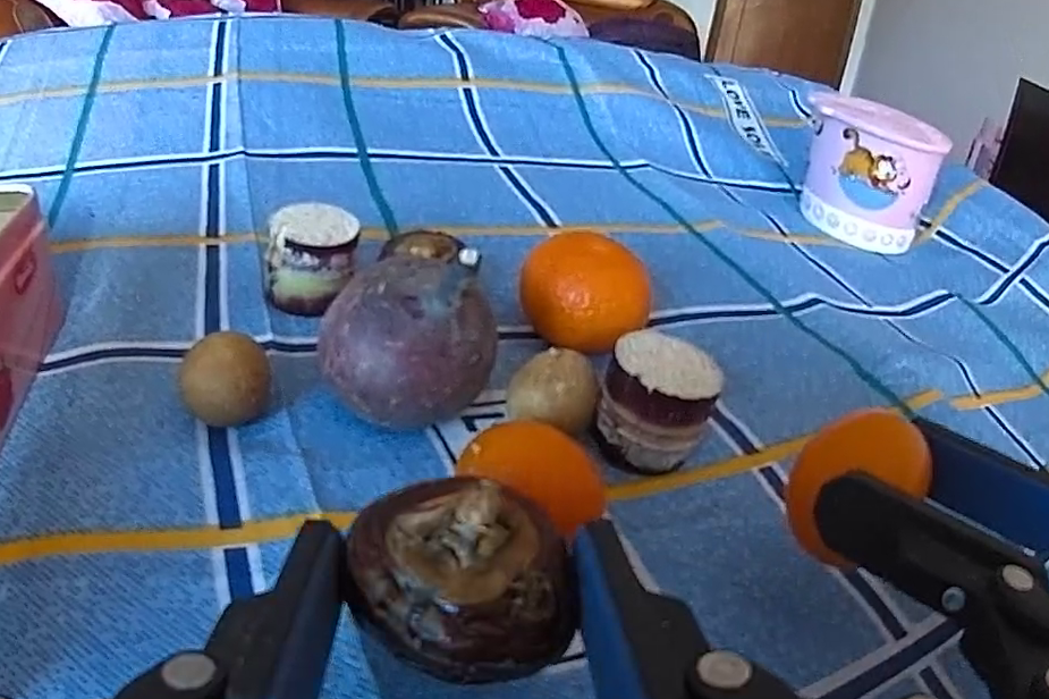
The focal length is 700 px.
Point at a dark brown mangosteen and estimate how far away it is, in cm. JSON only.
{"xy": [463, 591], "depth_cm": 10.2}
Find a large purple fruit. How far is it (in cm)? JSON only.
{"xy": [406, 338], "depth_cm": 17.4}
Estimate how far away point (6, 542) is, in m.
0.141
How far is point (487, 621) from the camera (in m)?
0.101
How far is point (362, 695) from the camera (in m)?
0.125
